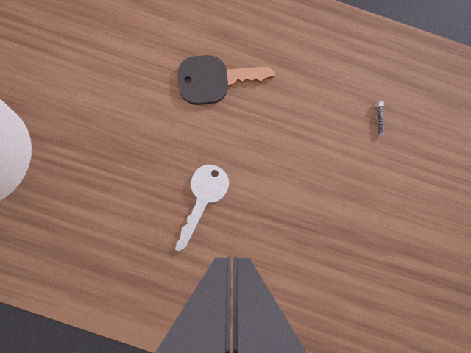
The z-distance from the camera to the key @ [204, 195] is 18 cm.
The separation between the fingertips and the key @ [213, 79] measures 11 cm.
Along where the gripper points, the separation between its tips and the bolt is 10 cm.
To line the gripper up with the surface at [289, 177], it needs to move 3 cm right.
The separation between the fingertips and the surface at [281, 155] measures 9 cm.
